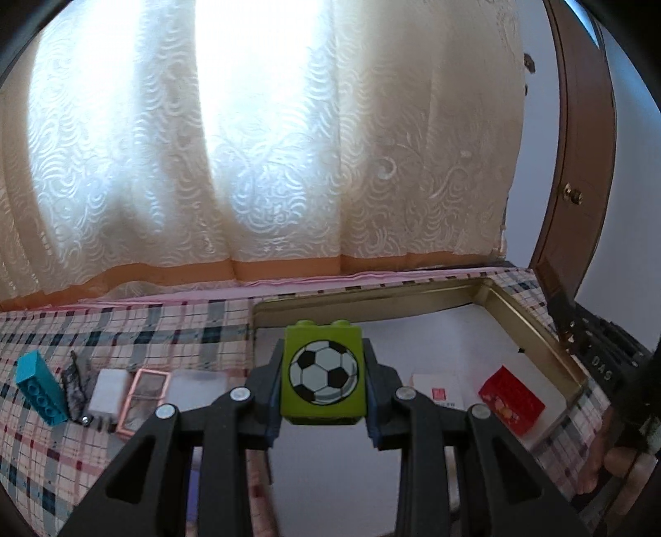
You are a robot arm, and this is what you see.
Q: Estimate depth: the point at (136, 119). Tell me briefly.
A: Roughly 17.3 cm.
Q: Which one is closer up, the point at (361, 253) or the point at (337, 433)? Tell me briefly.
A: The point at (337, 433), I think.
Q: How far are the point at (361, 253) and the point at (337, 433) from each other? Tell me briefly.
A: I get 24.9 cm.
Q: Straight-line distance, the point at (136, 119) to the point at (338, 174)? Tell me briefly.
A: Looks like 24.6 cm.
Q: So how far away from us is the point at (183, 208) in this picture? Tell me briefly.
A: It's about 24.7 cm away.
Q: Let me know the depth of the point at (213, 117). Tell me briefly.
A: About 20.8 cm.
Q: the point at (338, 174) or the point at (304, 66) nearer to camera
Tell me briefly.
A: The nearer one is the point at (304, 66).
